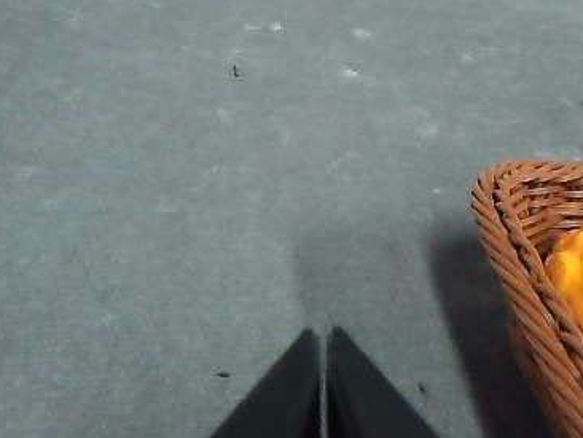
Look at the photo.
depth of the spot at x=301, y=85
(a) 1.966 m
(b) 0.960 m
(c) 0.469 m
c
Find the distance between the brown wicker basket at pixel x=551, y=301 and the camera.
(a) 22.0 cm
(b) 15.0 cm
a
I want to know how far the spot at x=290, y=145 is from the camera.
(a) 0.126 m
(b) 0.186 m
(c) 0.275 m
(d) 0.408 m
d
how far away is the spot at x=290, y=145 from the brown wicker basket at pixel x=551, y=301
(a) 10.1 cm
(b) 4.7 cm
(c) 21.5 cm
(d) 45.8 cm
c
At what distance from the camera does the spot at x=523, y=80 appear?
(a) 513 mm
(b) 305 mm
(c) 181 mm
a
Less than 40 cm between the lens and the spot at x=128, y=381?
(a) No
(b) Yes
b
